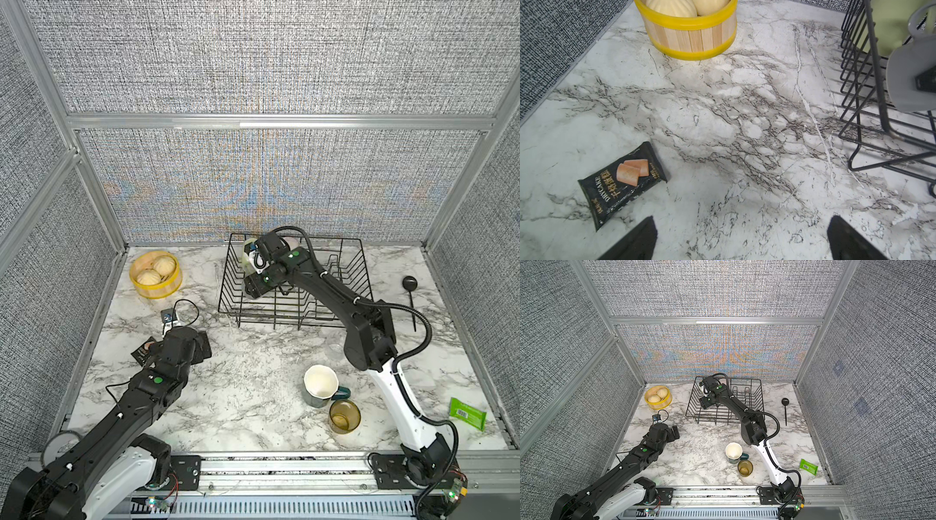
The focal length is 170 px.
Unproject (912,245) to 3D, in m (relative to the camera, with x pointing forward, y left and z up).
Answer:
(0.187, -0.212, -0.123)

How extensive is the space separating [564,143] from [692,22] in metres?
0.217

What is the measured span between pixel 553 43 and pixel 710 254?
0.395 metres

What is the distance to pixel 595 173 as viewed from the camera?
0.629 feet

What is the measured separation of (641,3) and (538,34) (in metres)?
0.180

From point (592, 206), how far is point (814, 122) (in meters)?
0.284

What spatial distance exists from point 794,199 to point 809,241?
0.139 feet

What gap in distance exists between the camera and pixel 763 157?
0.225 m

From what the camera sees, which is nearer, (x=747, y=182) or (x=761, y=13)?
(x=747, y=182)

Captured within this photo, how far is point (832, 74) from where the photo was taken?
29.0cm

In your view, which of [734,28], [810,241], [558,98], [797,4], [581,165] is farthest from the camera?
[797,4]

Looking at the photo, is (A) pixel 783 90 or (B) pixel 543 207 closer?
(B) pixel 543 207

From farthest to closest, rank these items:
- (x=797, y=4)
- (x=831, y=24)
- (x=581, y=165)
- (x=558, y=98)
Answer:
(x=797, y=4), (x=831, y=24), (x=558, y=98), (x=581, y=165)

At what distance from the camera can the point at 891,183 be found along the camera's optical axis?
216 mm

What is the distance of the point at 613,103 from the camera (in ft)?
0.825

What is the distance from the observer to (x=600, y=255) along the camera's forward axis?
0.180 meters

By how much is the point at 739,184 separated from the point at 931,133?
30.6 cm

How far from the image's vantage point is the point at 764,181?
0.213m

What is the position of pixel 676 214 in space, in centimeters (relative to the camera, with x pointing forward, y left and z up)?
(19.6, 5.6, -8.7)

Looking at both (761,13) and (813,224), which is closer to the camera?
(813,224)

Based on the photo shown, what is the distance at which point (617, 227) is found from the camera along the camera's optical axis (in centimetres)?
19.0

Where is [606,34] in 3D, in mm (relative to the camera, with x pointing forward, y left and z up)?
(308, 206, 154)

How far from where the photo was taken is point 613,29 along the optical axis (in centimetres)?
31.4
